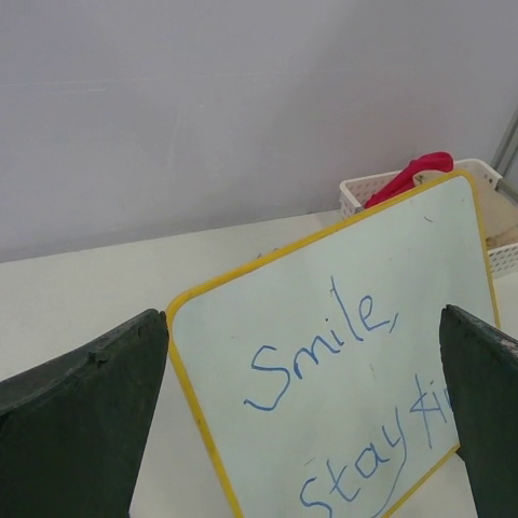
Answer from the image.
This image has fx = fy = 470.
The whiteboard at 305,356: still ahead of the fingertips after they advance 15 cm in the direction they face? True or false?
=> false
